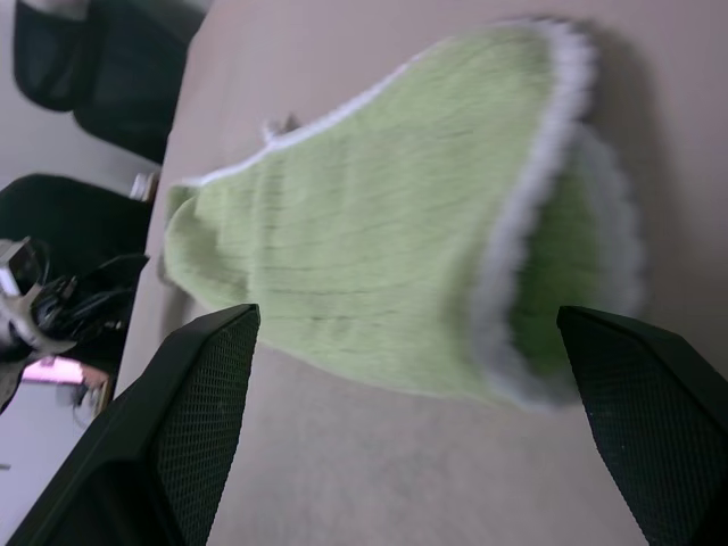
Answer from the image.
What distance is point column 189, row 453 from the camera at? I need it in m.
0.065
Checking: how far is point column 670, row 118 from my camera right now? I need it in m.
0.104
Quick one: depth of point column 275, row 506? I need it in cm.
21.4
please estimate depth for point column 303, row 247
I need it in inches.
8.1
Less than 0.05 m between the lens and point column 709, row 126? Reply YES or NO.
NO
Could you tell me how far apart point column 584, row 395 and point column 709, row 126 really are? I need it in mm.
65
